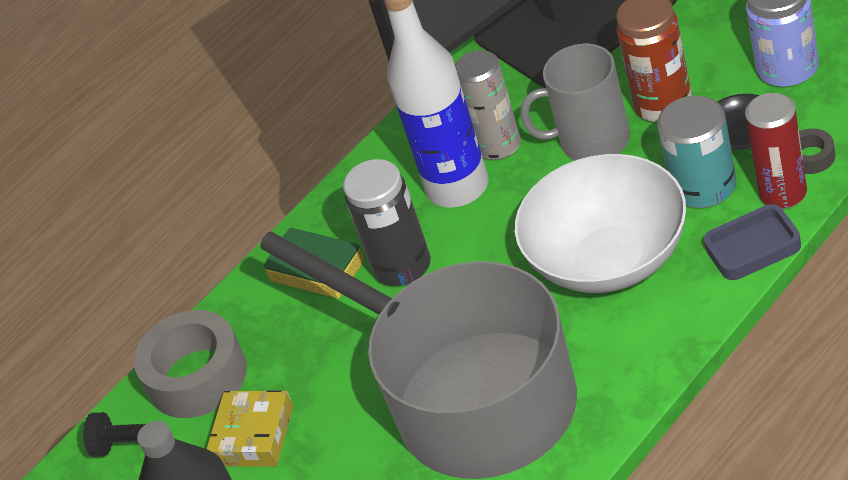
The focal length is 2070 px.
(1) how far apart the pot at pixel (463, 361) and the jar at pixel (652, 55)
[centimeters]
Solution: about 41 centimetres
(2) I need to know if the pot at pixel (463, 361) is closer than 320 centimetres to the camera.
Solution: yes
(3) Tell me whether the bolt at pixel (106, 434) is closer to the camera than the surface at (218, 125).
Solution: yes
